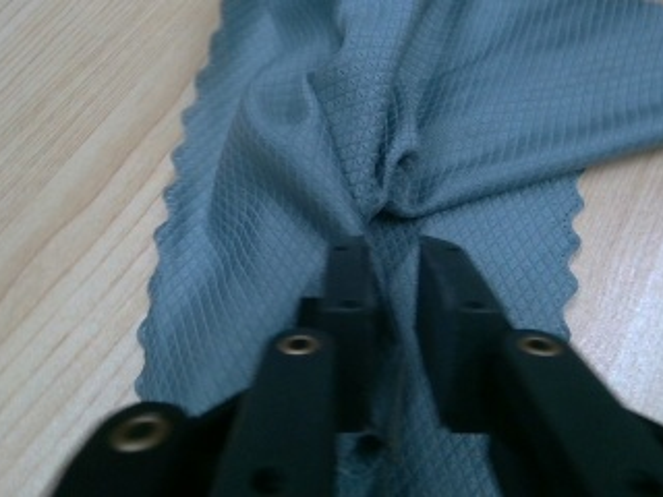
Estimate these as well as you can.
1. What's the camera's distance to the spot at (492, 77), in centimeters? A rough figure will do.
13 centimeters
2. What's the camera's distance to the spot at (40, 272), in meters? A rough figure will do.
0.14 meters
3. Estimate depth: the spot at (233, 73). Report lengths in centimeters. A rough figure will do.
16 centimeters
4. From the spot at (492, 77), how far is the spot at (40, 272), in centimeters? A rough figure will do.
15 centimeters
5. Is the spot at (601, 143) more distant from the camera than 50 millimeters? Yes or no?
Yes
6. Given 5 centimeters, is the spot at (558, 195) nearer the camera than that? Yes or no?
No
